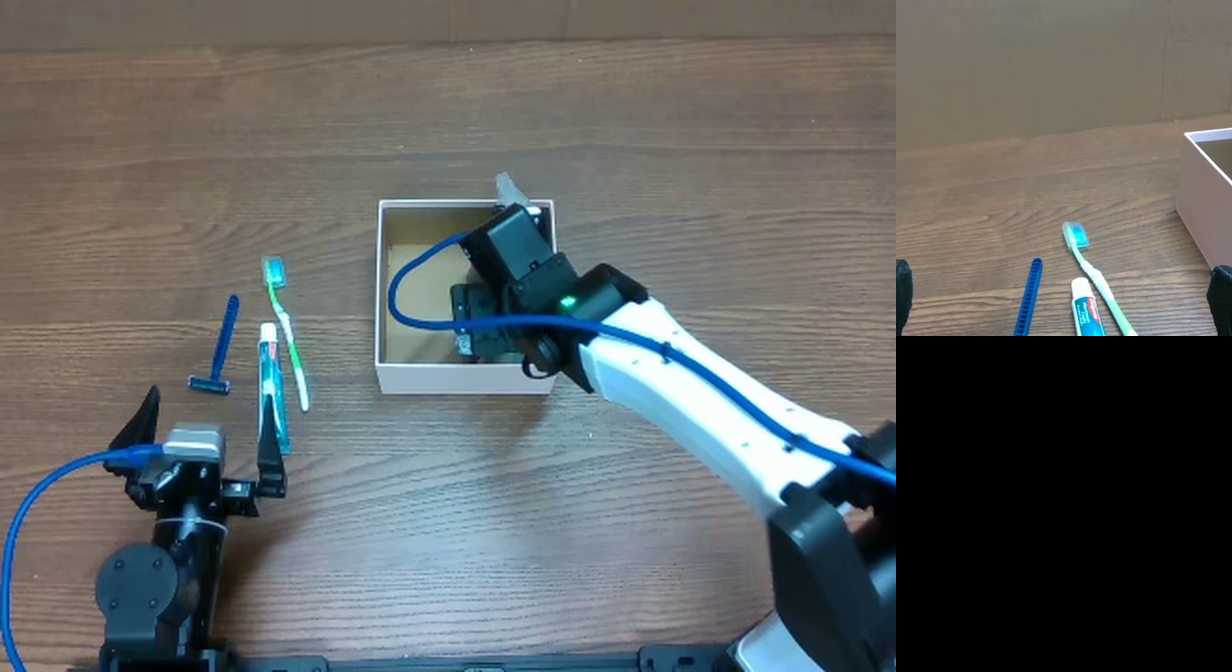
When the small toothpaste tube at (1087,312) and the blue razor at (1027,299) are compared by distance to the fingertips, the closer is the small toothpaste tube.
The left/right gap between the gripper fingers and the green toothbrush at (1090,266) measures 2.7 centimetres right.
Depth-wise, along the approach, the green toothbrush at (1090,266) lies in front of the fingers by 15.4 centimetres.
